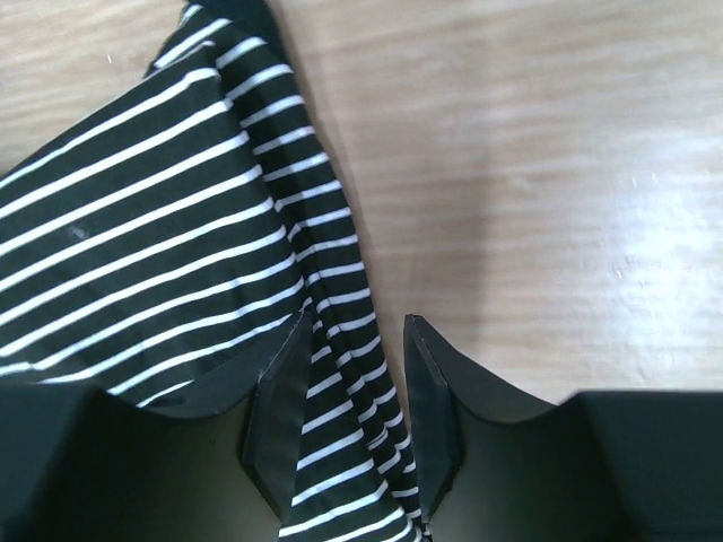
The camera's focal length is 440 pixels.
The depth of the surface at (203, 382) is 3.4 inches.
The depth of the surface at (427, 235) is 5.7 inches.
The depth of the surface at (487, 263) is 5.6 inches.
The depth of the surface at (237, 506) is 2.7 inches.
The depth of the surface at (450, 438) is 2.7 inches.
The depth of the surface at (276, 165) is 5.6 inches.
